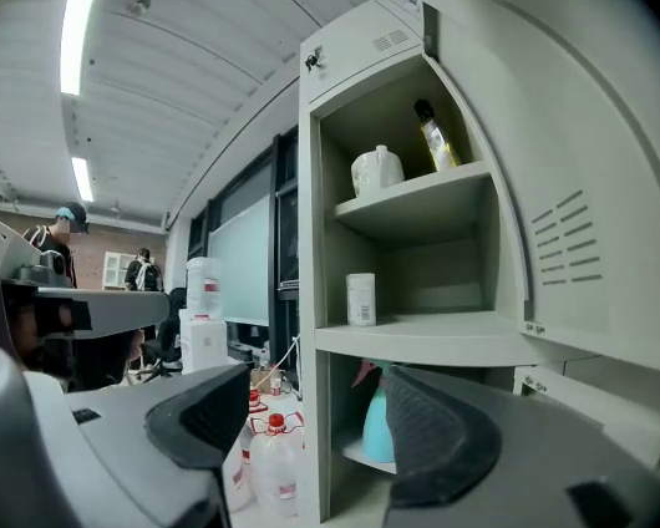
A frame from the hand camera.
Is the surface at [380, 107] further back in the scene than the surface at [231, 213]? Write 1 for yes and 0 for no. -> 0
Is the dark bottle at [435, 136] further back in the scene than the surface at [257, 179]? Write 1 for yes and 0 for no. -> 0
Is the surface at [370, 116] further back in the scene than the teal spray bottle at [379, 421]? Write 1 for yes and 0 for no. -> 1
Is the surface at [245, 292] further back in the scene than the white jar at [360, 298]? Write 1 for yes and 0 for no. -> 1
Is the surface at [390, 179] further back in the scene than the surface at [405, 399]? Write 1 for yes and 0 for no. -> 1
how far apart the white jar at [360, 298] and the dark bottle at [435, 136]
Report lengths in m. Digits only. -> 0.310
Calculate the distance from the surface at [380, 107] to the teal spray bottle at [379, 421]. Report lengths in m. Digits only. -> 0.583
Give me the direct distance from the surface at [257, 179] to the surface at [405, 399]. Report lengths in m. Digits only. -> 2.362
